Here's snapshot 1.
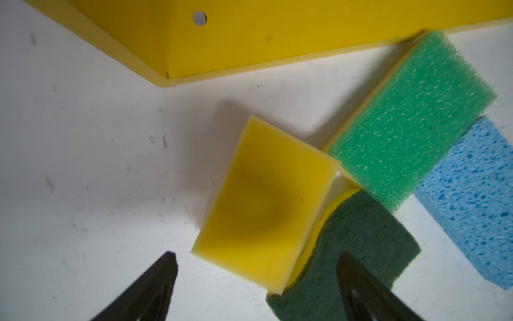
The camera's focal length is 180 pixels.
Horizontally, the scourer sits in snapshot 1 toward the right.
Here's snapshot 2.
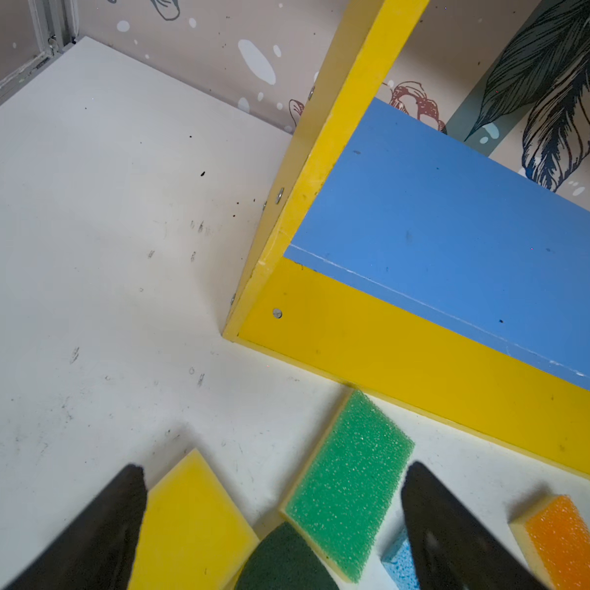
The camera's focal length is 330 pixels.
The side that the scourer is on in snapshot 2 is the left.
